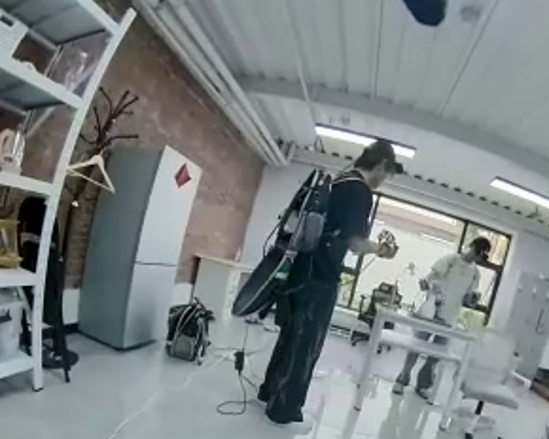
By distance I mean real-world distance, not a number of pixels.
point column 445, row 398 ↔ point column 343, row 360 distance: 1.22 meters.
d(point column 540, row 262, point column 434, row 193): 2.16 meters.
distance camera to point column 203, row 373: 1.93 meters.
closer to viewer point column 154, row 239 vs point column 540, row 262: Point column 154, row 239.
distance from camera to point column 328, row 366: 2.61 meters.
point column 445, row 398 range from camera: 2.02 meters.
point column 434, row 193 distance from lens: 4.22 meters.
estimated 3D distance, point column 154, row 239 to point column 203, row 373: 1.06 meters.
